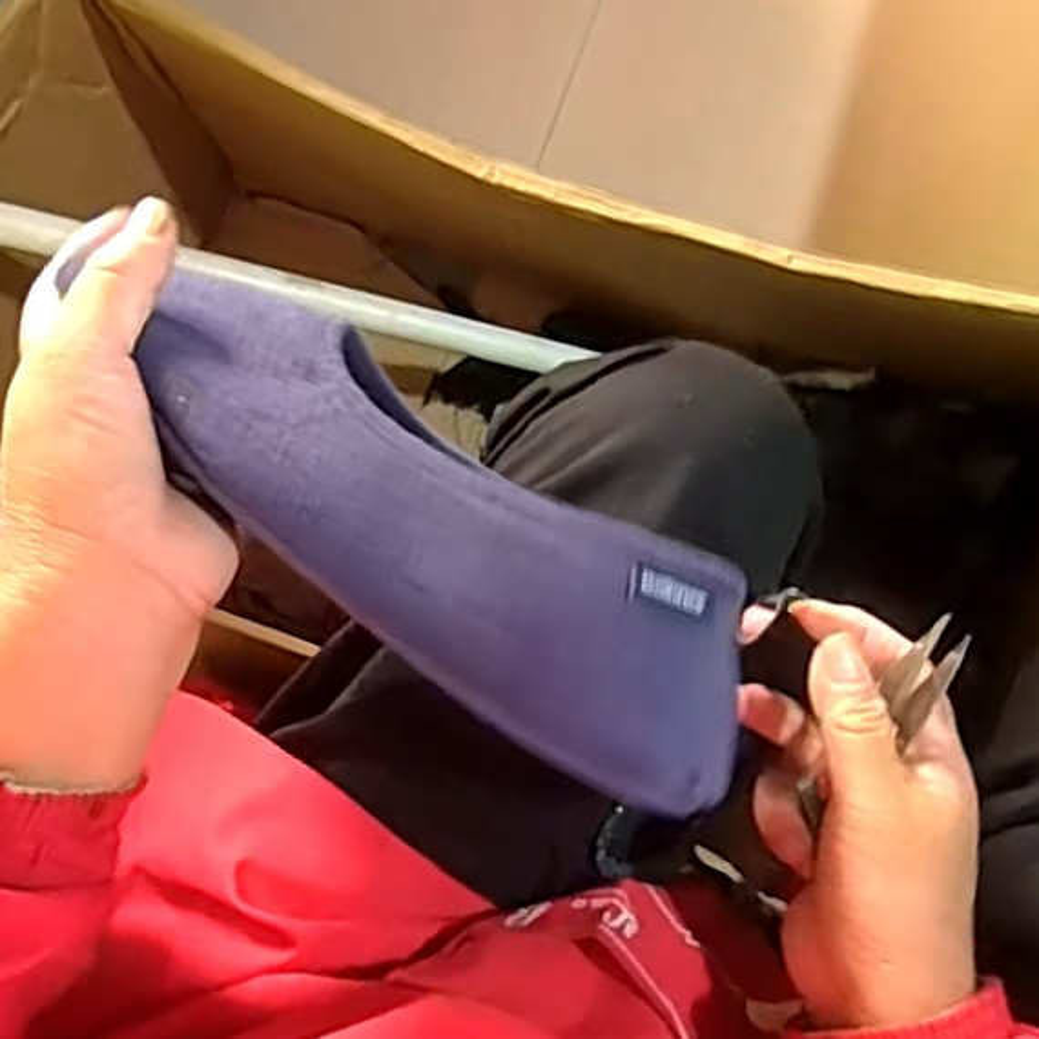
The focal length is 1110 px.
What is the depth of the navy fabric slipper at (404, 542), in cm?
34.1
